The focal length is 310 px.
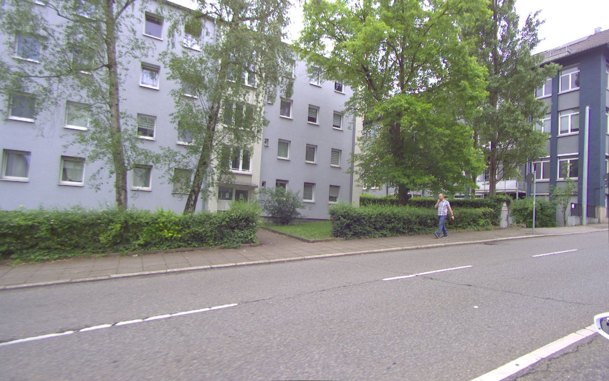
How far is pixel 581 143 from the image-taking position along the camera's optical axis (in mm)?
23444

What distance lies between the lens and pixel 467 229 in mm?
16142

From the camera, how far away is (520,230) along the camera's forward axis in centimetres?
1653

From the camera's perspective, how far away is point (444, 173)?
1560 cm

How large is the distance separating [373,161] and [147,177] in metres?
13.5

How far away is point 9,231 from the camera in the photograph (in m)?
7.42

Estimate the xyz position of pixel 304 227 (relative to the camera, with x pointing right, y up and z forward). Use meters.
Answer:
(-0.13, -1.56, 14.53)

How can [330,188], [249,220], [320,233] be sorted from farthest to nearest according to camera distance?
[330,188] > [320,233] > [249,220]

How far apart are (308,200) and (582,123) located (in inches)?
840

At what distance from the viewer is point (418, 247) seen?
11152mm

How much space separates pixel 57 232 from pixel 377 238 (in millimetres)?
10099

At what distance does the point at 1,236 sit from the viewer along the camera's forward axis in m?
7.44

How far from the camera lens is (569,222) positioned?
897 inches

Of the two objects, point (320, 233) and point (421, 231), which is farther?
point (421, 231)

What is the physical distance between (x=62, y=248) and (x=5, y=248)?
3.58 ft

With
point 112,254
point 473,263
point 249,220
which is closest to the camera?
point 473,263

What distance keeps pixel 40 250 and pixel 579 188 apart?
102 feet

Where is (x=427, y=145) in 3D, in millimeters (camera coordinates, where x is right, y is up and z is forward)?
(6445, 2442, 16709)

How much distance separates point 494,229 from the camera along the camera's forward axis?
16.4m

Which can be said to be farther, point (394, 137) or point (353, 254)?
point (394, 137)

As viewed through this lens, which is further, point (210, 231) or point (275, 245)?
point (275, 245)

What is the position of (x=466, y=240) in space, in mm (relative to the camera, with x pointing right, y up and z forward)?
(6543, -1896, 12807)

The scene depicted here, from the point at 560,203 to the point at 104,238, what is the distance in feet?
100.0
